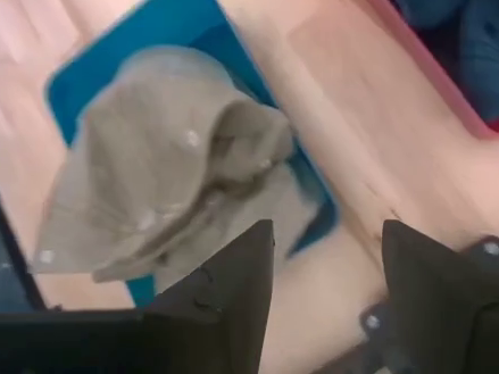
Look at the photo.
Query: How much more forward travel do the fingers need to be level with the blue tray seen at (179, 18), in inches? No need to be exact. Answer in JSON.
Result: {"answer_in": 11}
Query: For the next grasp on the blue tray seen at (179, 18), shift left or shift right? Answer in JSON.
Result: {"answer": "left"}
